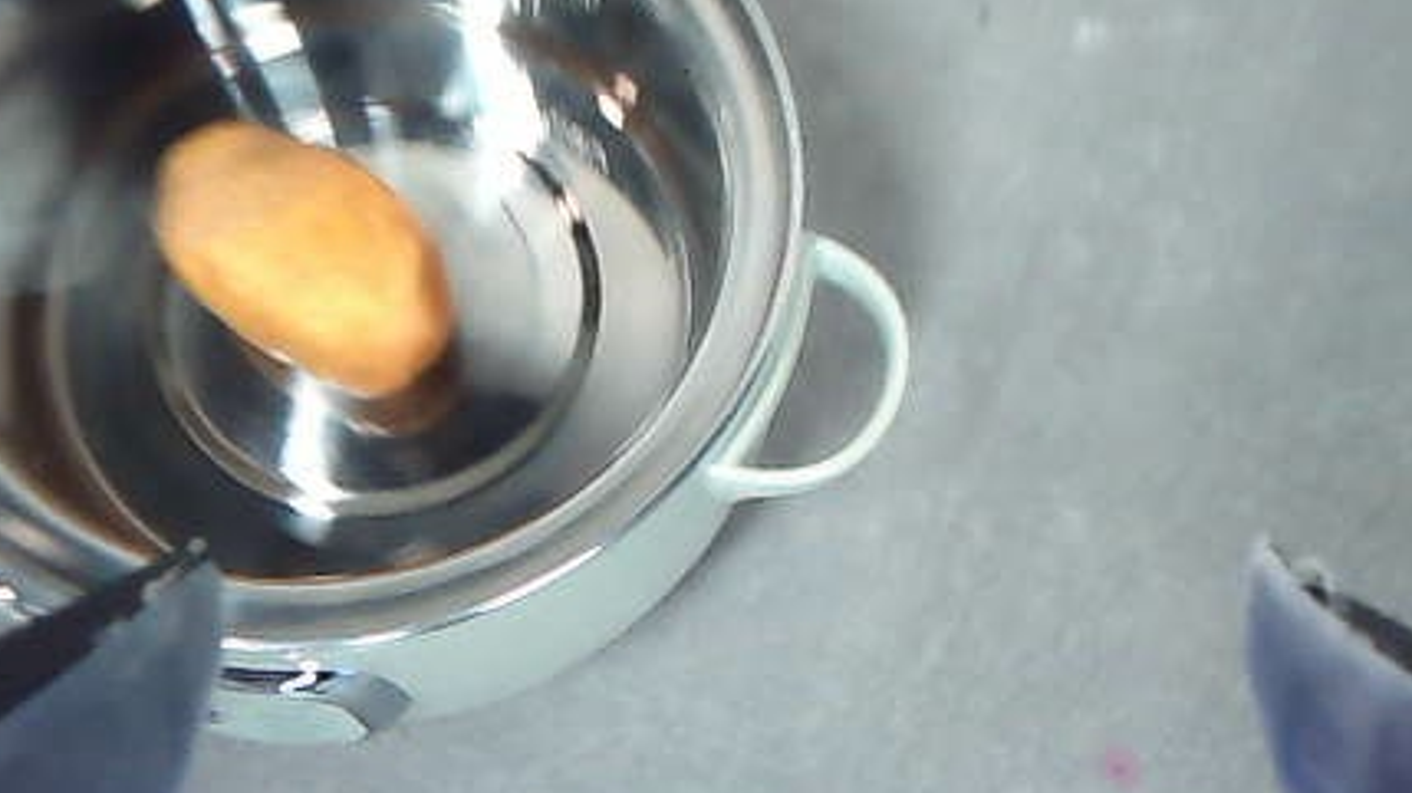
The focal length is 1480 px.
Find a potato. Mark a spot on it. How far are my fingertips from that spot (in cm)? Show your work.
Where the fingertips would meet: pixel (761, 587), depth ≈ 13.4 cm
Potato: pixel (297, 255), depth ≈ 39.7 cm
Ahead = object depth - fingertip depth = 39.7 - 13.4 = 26.3 cm
Right of the fingertips ≈ -12.4 cm
Down from the fingertips ≈ -3.8 cm
Distance = √(ahead² + right² + down²) = √(26.3² + (-12.4)² + (-3.8)²) = 29.3 cm
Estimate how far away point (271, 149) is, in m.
0.411
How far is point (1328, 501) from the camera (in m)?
0.515
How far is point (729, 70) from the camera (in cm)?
39.6
